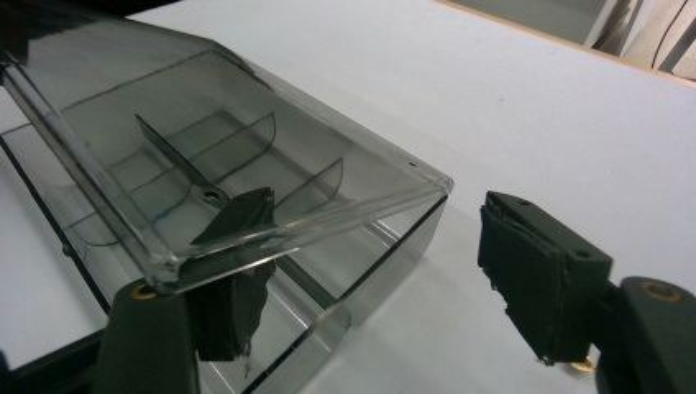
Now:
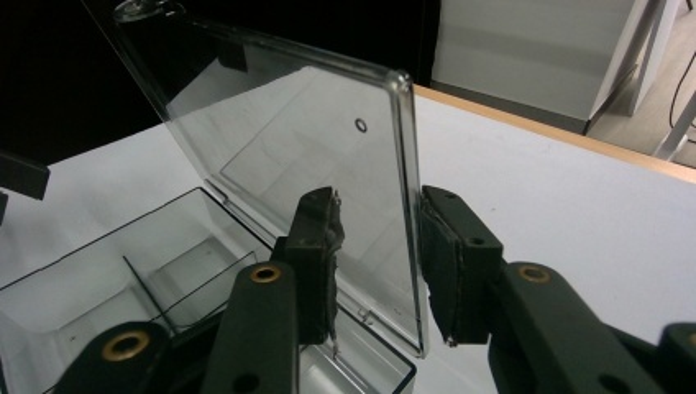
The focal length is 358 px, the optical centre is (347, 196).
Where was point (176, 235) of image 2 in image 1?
[187, 101]
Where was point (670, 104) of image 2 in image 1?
[654, 52]
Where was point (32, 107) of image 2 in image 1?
out of view
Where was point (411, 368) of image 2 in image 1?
[444, 191]
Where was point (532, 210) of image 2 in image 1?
[539, 101]
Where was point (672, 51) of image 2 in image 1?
out of view
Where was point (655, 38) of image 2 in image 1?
out of view
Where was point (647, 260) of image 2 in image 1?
[642, 144]
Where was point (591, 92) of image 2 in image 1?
[582, 33]
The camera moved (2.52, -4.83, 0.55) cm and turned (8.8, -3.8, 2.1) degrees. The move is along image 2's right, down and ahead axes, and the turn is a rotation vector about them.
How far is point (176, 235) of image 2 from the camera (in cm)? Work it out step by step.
In image 1: (187, 101)
Lens distortion: small
Without the rotation = (187, 101) rotated by (-8.8, 3.8, -2.1) degrees = (216, 165)
Disparity in y = 165 - 235 = -70 px
Pixels from centre = 165 - 196 = -31 px
Depth = (focal length * move down - pixels from centre * move ahead) / disparity = (358 * (-4.83) - (-31) * 0.55) / (-70) = (-1729.14 - (-17.05)) / (-70) = -1712.09 / (-70) = 24.5 cm
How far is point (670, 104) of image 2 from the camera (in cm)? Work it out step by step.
In image 1: (654, 52)
Lens distortion: small
Without the rotation = (654, 52) rotated by (-8.8, 3.8, -2.1) degrees = (675, 95)
Disparity in y = 95 - 104 = -9 px, too small to triangulate
Depth by eye: about 168.7 cm
